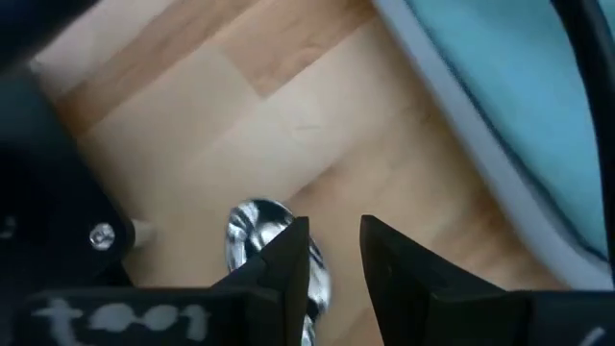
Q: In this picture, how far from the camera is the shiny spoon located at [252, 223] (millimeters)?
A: 122 mm
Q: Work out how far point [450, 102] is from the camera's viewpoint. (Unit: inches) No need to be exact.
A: 5 in
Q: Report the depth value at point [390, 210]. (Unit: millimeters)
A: 136 mm
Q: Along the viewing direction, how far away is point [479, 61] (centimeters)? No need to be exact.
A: 13 cm
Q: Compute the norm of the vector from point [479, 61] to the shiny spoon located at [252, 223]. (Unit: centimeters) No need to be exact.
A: 11 cm
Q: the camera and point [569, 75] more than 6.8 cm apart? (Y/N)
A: Y
